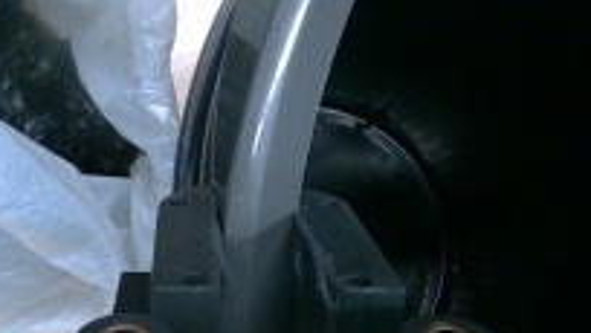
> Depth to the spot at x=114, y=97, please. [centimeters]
23
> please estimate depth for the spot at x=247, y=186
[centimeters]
9
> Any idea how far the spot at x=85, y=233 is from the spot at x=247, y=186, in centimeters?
14
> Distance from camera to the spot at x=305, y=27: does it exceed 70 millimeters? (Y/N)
Y.
